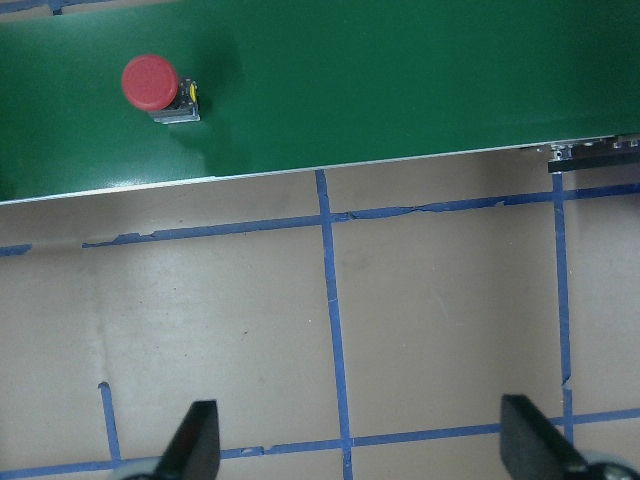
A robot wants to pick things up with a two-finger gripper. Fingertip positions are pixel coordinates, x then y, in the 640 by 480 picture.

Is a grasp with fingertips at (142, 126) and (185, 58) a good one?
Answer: Yes

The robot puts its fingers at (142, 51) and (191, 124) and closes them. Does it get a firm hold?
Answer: Yes

